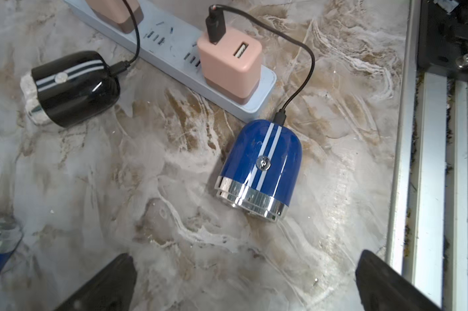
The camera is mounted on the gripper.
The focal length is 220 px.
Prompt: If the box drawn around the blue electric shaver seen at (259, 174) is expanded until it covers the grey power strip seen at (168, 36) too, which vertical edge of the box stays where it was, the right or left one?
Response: right

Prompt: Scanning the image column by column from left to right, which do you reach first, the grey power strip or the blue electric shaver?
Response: the grey power strip

